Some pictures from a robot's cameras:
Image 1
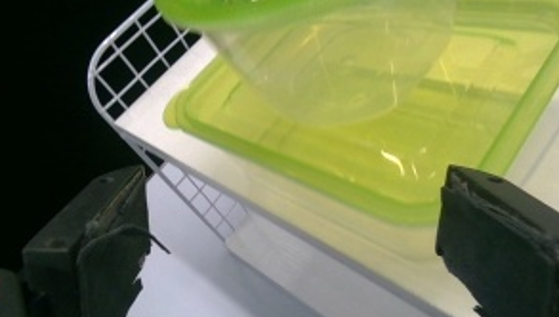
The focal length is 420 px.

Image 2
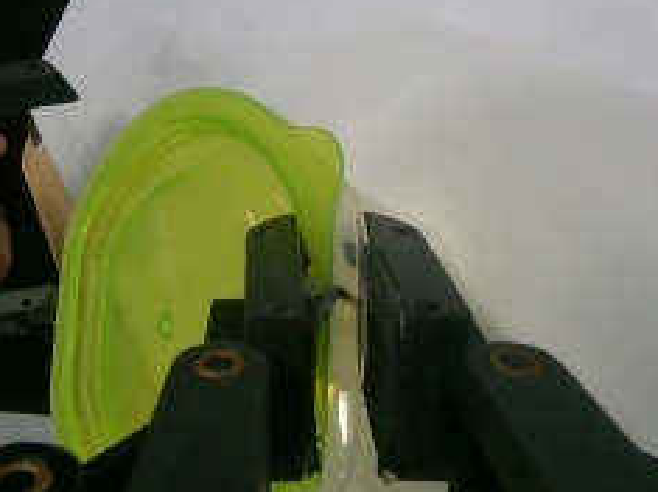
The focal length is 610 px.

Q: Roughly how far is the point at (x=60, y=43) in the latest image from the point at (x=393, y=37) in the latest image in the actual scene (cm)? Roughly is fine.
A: 31 centimeters.
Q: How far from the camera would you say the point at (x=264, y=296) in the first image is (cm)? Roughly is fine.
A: 41 centimeters.
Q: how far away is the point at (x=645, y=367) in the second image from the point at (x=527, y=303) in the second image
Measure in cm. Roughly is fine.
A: 3 centimeters.
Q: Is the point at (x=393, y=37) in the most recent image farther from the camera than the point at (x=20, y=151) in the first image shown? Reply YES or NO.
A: NO.
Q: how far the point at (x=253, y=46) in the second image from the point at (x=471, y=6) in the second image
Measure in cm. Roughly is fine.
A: 10 centimeters.
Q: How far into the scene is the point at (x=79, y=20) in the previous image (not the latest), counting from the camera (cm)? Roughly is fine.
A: 104 centimeters.
